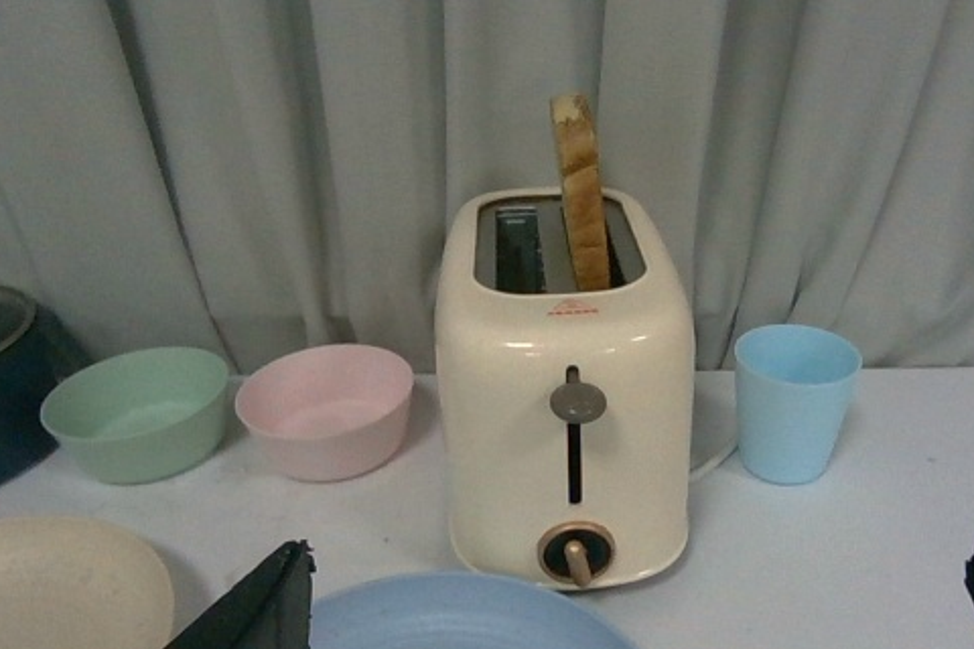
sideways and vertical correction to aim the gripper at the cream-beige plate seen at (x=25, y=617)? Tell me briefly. The move is 28.4cm left and 26.0cm down.
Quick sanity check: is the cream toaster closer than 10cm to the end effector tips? no
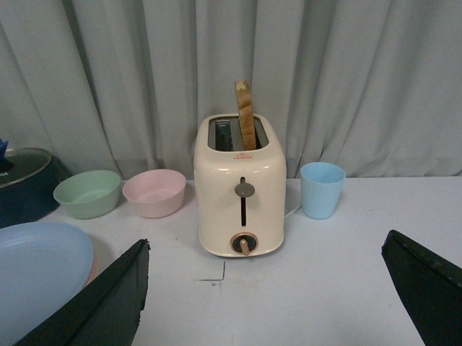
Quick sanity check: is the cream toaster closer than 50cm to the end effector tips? yes
